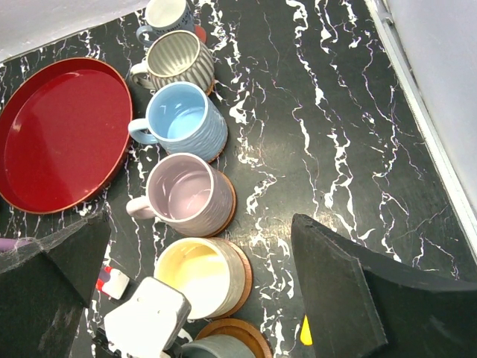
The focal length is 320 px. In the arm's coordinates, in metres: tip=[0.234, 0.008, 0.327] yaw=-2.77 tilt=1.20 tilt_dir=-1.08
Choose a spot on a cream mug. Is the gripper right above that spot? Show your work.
Cream mug: at (177, 61)
Going straight down, the gripper lands at: (274, 263)
Error right in the image ≈ -0.124 m
Error up in the image ≈ 0.308 m
Image right, in the arm's axes = (cos(yaw), sin(yaw)) = (cos(-2.77), sin(-2.77)) = (-0.932, -0.363)
Image up, in the arm's axes = (-sin(yaw), cos(yaw)) = (0.363, -0.932)
Move = error right × image right + error up × image up = -0.124 × (-0.932, -0.363) + 0.308 × (0.363, -0.932) = (0.227, -0.242) m
Goal = tip + move = (0.234, 0.008) + (0.227, -0.242) = (0.461, -0.234) m
Length of the move = √(0.227² + (-0.242)²) = 0.332 m
Lined up (within 0.02 m)? 0.332 ≥ 0.02, so no
